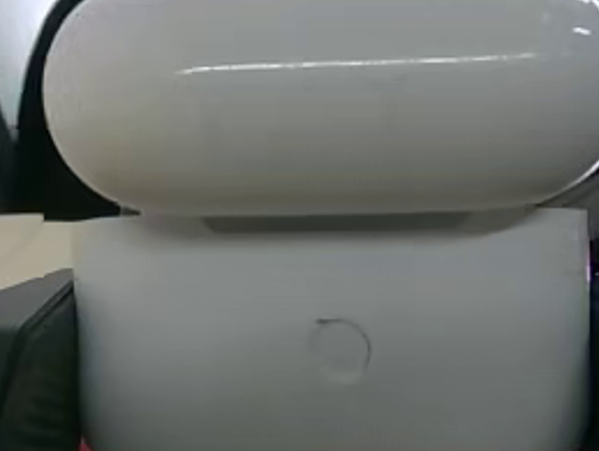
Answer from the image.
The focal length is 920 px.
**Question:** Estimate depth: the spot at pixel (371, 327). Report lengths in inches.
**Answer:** Depth: 3.3 in.

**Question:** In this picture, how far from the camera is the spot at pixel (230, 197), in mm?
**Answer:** About 83 mm.

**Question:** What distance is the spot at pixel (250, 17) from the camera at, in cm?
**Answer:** Depth: 8.3 cm.

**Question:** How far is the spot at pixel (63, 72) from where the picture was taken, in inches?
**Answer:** I'd estimate 3.3 in.

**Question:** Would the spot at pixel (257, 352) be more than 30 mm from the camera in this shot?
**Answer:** Yes.

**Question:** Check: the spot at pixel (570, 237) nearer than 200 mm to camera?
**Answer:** Yes.

